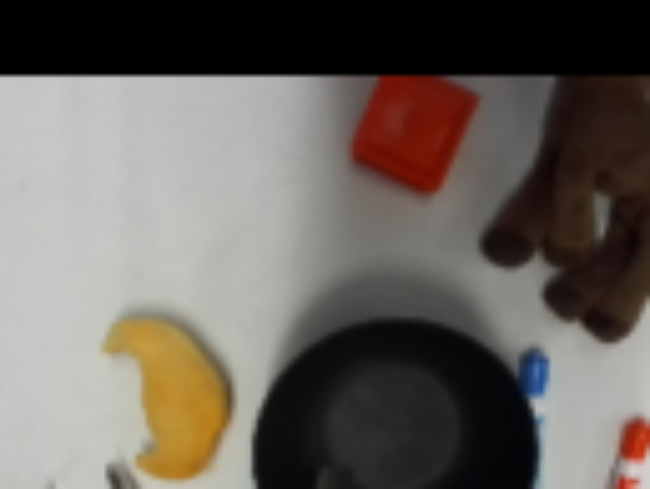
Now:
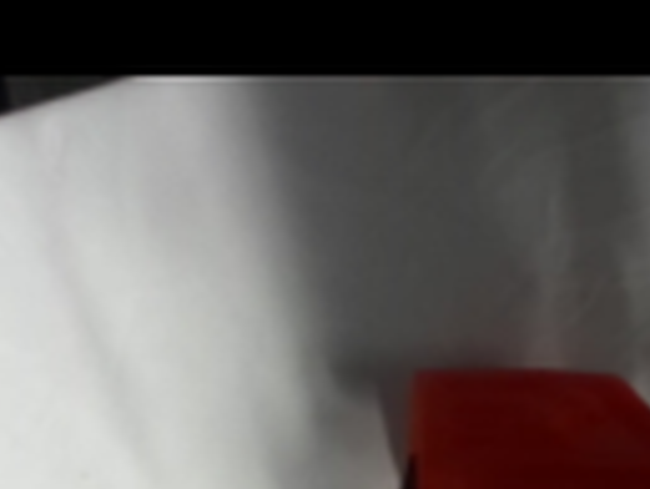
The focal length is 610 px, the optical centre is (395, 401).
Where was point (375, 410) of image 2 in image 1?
[349, 107]
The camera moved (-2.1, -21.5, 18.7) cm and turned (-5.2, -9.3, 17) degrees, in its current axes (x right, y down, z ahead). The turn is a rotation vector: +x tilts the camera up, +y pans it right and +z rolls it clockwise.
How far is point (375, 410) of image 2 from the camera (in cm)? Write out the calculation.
Match in image 1: (349, 107)
Lens distortion: small
With the camera's turn undone = (349, 107) rotated by (5.2, 9.3, -17) degrees = (351, 53)
Shift in y = 53 - 410 = -357 px
Pixels from centre = 53 - 401 = -348 px
Depth = (focal length × move down - pixels from centre × move ahead) / shift = (610 × (-21.5) - (-348) × 18.7) / (-357) = (-13115 - (-6507.6)) / (-357) = -6607.4 / (-357) = 18.5 cm
